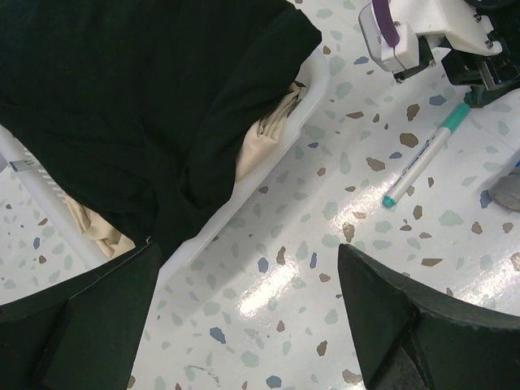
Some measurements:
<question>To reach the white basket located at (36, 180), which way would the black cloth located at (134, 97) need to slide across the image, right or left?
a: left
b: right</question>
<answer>a</answer>
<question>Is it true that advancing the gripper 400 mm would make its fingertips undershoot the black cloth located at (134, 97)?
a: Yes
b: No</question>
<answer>b</answer>
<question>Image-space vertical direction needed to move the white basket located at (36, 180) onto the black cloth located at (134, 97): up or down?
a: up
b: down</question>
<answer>a</answer>
